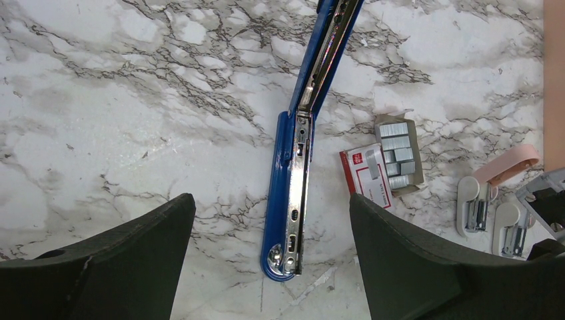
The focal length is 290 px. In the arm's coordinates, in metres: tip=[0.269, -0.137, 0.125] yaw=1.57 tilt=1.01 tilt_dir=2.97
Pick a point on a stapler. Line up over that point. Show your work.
Stapler: pixel (285, 195)
Where the gripper would land: (243, 198)
Offset right in the picture ~ 0.033 m
Offset up in the picture ~ 0.003 m
Picture right, in the arm's axes = (cos(yaw), sin(yaw)) = (cos(1.57), sin(1.57)) = (0.001, 1.000)
Picture up, in the arm's axes = (-sin(yaw), cos(yaw)) = (-1.000, 0.001)
Move = offset right * picture right + offset up * picture up = 0.033 * (0.001, 1.000) + 0.003 * (-1.000, 0.001) = (-0.003, 0.033) m
New position = tip + move = (0.269, -0.137) + (-0.003, 0.033) = (0.266, -0.104) m
Distance to move = sqrt((-0.003)**2 + 0.033**2) = 0.033 m
Lined up to begin with (within 0.02 m)? 0.033 >= 0.02, so no
